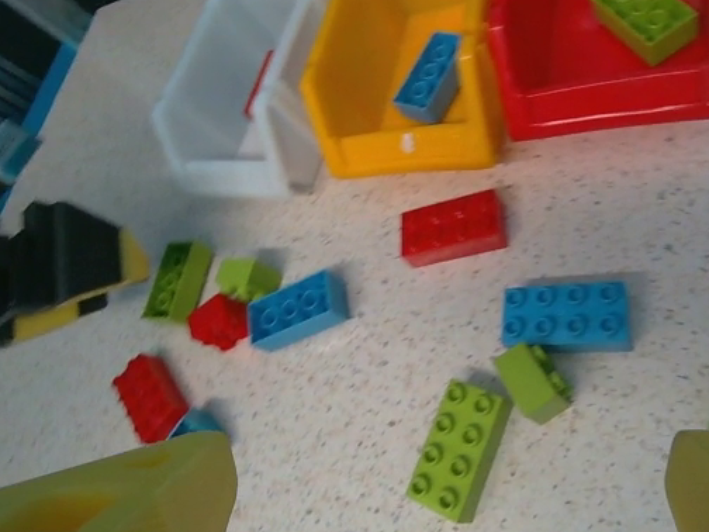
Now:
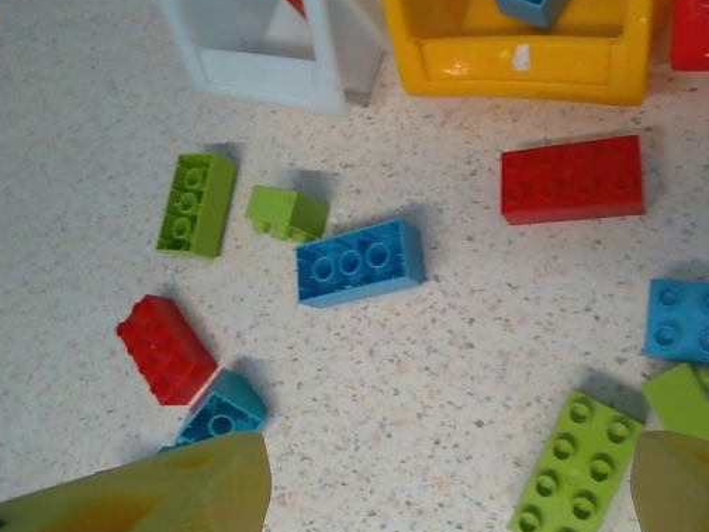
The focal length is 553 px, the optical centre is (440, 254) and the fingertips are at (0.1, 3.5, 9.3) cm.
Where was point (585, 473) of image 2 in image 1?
[459, 440]
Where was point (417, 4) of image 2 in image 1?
[336, 114]
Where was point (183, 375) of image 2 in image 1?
[162, 416]
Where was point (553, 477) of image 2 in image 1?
[437, 448]
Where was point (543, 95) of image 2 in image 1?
[426, 168]
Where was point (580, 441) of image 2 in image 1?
[456, 416]
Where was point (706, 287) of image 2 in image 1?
[540, 289]
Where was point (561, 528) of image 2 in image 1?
[444, 487]
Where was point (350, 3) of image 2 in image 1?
[290, 118]
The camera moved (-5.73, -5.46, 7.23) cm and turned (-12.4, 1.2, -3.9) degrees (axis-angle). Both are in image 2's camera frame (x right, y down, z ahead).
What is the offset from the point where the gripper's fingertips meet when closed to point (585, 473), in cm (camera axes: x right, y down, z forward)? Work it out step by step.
Match in image 1: (459, 440)
Lens distortion: small
With the camera's turn undone = (459, 440) rotated by (12.4, -1.2, 3.9) degrees = (439, 314)
Disparity in y = 314 - 473 = -159 px
Pixels from centre = 314 - 254 = 60 px
Depth = (focal length · move down - pixels from centre · move ahead) / disparity = (553 · (-5.46) - 60 · 7.23) / (-159) = (-3019.38 - 433.8) / (-159) = -3453.18 / (-159) = 21.7 cm
Right of the camera = (x - centre x) · depth / focal length = (585 - 440) · 21.7 / 553 = 5.7 cm
Down from the camera = (y - centre y) · depth / focal length = (473 - 254) · 21.7 / 553 = 8.6 cm
Offset = (right, down, depth) - fingertips = (5.7, 8.6, 21.7) - (0.1, 3.5, 9.3) = (5.6, 5.1, 12.4) cm
If I closed now, would that point be between the fingertips? no
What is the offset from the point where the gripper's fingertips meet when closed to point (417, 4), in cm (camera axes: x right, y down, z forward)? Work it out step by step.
Match in image 1: (336, 114)
Lens distortion: small
With the camera's turn undone = (336, 114) rotated by (12.4, -1.2, 3.9) degrees = (329, -32)
Disparity in x = 329 - 417 = -88 px
Pixels from centre = 329 - 440 = -111 px
Depth = (focal length · move right - pixels from centre · move ahead) / disparity = (553 · (-5.73) - (-111) · 7.23) / (-88) = (-3168.69 - (-802.53)) / (-88) = -2366.16 / (-88) = 26.9 cm
Right of the camera ≈ -1.2 cm
Down from the camera ≈ -12.3 cm
Offset = (right, down, depth) - fingertips = (-1.2, -12.3, 26.9) - (0.1, 3.5, 9.3) = (-1.3, -15.8, 17.6) cm
If I closed now, would that point be between the fingertips? no
